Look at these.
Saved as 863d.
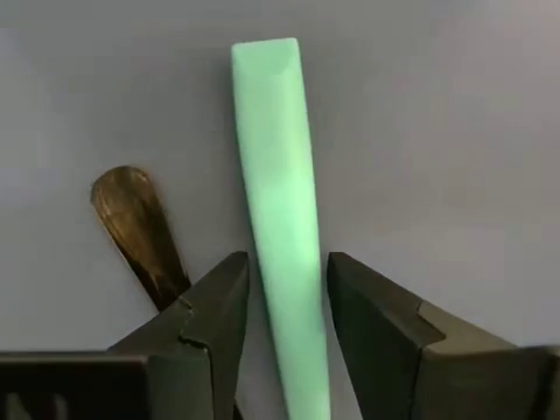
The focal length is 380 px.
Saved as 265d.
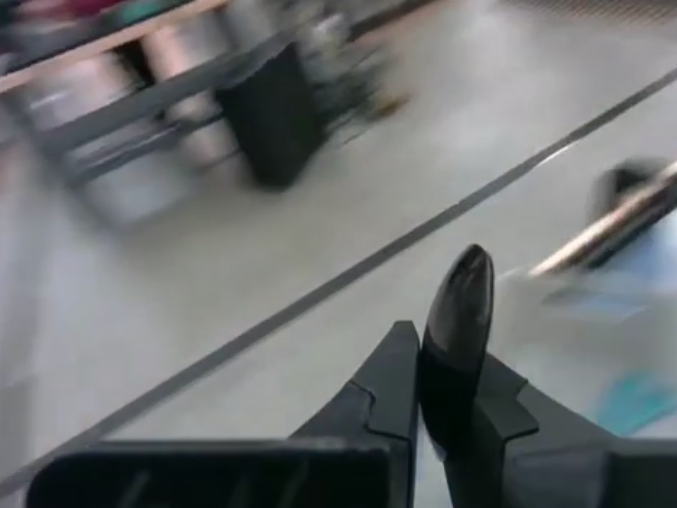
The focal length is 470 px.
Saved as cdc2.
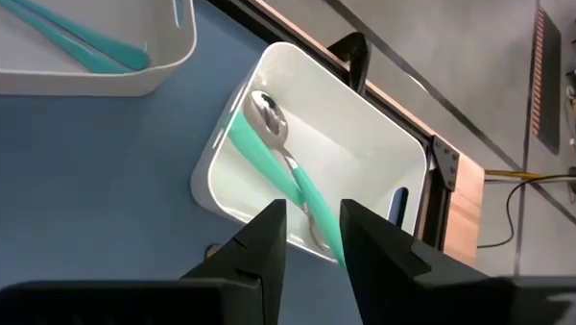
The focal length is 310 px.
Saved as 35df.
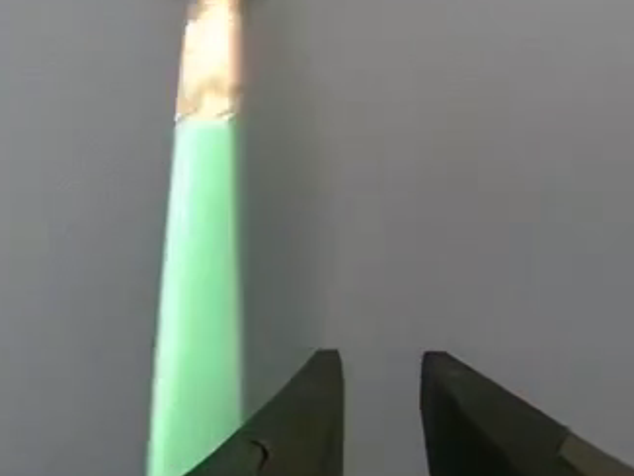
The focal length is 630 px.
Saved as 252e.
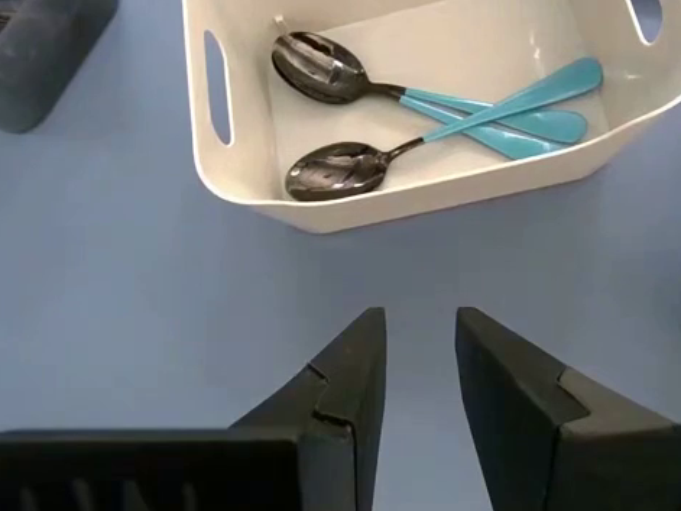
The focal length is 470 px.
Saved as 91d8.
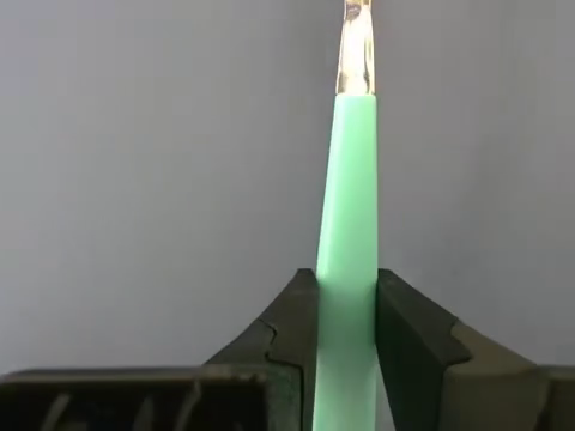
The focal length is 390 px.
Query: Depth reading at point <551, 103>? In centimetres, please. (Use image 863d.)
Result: About 11.9 centimetres.
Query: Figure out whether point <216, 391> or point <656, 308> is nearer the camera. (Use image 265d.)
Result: That's point <656, 308>.
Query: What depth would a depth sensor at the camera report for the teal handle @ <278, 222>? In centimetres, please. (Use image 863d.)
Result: The depth is 8.8 centimetres.
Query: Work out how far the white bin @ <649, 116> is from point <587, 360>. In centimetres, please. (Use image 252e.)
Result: Just about 11.7 centimetres.
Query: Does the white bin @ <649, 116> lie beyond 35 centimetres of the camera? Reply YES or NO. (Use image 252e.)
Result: NO
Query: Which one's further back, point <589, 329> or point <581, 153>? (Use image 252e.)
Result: Farther: point <589, 329>
